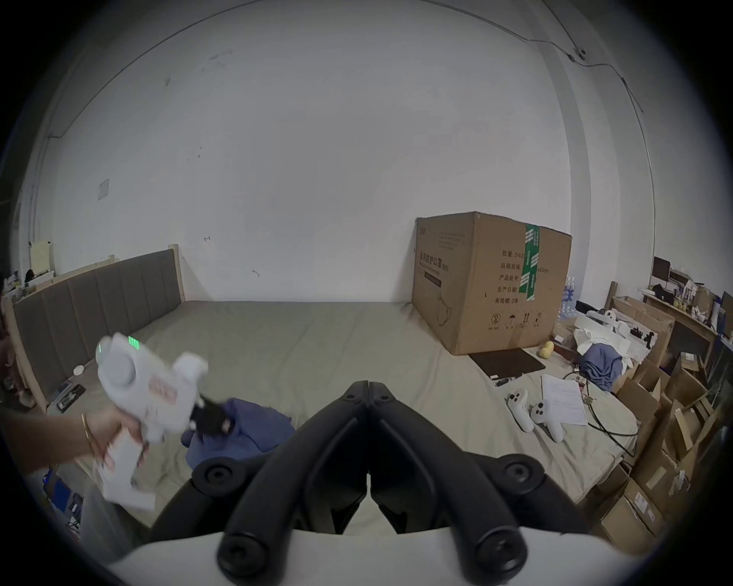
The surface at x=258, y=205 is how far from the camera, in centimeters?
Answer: About 105.1 centimeters.
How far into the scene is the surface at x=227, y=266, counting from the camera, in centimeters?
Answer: About 112.7 centimeters.
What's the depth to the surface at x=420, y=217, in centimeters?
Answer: About 112.7 centimeters.
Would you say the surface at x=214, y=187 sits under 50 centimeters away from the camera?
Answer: No.
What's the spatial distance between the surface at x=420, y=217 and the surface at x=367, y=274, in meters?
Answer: About 0.436 meters.
